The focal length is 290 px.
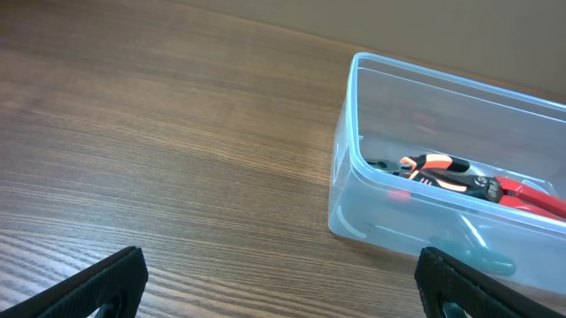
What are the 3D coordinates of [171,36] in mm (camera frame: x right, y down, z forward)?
(-182, -198, 459)

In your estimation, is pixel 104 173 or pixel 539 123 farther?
pixel 539 123

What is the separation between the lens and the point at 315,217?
27.1 cm

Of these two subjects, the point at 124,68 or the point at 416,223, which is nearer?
the point at 416,223

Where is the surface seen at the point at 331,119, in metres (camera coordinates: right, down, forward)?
(0.062, -0.053, 0.382)

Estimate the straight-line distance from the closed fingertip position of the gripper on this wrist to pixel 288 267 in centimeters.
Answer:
14.8

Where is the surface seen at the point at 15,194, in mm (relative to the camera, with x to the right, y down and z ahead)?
(-220, 29, 232)

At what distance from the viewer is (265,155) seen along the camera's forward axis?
31.4cm

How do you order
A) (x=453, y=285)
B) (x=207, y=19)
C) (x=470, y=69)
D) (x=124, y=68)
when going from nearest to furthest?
(x=453, y=285) → (x=124, y=68) → (x=207, y=19) → (x=470, y=69)

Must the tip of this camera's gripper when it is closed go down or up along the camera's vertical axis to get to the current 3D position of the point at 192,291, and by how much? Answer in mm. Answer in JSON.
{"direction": "down", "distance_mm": 62}

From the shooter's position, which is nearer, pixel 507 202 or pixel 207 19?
pixel 507 202

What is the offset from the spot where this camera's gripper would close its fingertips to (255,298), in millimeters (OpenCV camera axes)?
(-21, 69, 117)

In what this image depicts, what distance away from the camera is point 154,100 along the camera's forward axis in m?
0.34

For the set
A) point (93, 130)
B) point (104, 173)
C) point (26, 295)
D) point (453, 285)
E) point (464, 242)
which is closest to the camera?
point (453, 285)

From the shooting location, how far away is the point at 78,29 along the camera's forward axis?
0.42 metres

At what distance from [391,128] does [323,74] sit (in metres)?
0.15

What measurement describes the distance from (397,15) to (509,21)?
0.20m

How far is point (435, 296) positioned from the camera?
0.09 meters

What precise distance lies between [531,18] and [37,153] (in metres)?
0.75

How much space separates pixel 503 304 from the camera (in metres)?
0.06

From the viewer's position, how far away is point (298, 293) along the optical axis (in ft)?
0.72

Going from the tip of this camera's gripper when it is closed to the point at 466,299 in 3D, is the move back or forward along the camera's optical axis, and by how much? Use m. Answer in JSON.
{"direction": "back", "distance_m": 0.024}

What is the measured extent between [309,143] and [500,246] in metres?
0.20

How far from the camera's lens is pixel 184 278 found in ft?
0.70

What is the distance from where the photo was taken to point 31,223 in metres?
0.22

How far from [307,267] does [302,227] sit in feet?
0.12

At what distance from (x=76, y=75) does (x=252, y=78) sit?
0.22 metres
